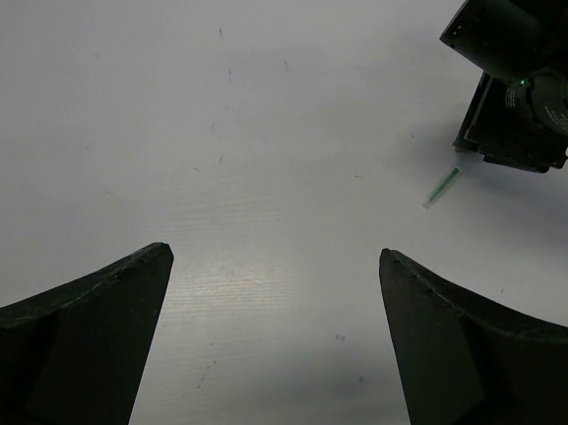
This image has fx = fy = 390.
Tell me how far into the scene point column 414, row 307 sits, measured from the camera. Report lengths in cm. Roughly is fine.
Around 11 cm.
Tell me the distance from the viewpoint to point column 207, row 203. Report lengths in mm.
It's about 387 mm away.
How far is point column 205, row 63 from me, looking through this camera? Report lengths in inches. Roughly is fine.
17 in from the camera.
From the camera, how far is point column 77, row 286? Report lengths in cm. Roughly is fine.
Maybe 10 cm.
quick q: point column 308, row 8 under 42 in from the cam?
Yep
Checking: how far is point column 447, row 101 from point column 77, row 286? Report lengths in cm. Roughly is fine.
Roughly 42 cm in a straight line.
